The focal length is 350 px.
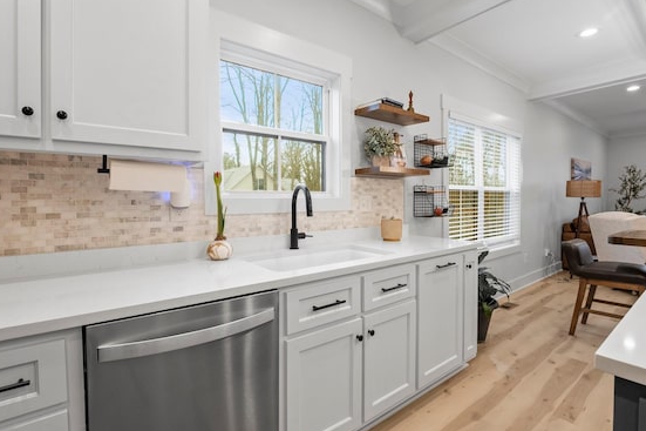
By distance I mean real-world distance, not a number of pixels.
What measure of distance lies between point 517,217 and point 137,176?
14.6 ft

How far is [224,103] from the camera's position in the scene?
6.47ft

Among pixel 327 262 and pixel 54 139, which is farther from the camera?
pixel 327 262

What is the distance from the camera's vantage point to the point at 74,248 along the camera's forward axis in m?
1.41

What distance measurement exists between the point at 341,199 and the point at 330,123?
1.78 ft

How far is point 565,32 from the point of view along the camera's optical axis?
126 inches

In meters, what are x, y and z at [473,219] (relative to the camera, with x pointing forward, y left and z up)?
(3.86, -1.63, -0.03)

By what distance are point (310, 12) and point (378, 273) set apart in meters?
1.70

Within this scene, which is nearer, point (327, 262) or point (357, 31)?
point (327, 262)

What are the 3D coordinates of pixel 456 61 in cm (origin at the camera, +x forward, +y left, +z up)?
(347, -132, 153)

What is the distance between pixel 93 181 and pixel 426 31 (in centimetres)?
259

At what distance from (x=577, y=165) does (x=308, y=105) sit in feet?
18.9

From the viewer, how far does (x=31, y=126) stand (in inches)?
41.8

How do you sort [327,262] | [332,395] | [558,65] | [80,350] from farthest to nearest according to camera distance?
[558,65] > [327,262] > [332,395] > [80,350]

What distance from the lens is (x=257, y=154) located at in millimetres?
2126

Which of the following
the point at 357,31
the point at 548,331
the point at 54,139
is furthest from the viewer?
the point at 548,331

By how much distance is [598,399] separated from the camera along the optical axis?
7.20 ft

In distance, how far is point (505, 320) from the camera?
346 cm

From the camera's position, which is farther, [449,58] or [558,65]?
[558,65]

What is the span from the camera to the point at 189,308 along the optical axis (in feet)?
3.62

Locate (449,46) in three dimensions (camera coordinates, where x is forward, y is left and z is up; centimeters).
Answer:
(329, -119, 160)

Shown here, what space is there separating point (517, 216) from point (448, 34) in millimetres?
2478

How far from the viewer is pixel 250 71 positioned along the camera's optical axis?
2.08 meters
